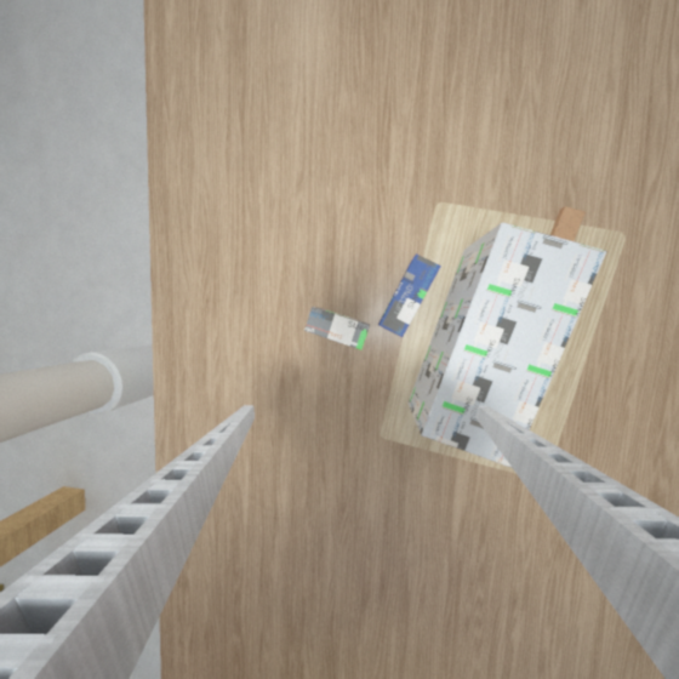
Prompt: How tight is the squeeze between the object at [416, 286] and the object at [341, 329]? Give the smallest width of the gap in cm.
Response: 1.0

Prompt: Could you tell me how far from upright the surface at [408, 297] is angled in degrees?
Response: 90

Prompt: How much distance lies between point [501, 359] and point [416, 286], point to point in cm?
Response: 11.3

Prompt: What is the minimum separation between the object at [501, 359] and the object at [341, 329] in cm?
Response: 7.8

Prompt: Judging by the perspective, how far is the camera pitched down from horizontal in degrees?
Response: 81

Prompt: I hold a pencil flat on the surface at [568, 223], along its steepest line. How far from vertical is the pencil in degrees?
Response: 90

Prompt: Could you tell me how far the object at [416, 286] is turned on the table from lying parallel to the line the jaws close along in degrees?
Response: 63

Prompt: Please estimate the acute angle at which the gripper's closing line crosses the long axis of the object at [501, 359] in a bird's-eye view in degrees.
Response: 72

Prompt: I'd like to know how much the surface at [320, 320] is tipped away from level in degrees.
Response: 0

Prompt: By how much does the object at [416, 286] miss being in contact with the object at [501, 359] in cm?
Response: 2.4

